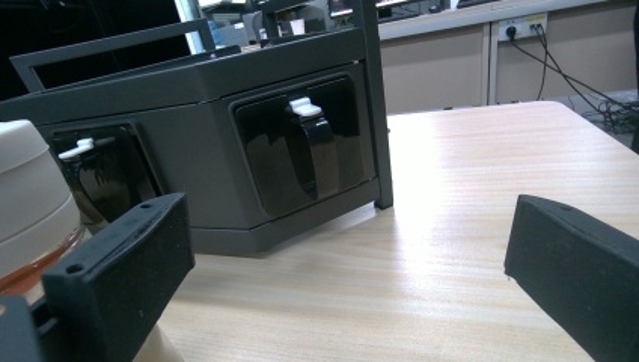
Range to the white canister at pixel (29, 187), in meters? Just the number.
0.099

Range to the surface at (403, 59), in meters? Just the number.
1.756

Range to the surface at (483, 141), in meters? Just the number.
0.422

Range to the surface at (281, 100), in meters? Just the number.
0.219

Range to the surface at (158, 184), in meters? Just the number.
0.248

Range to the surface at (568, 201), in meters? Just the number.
0.273

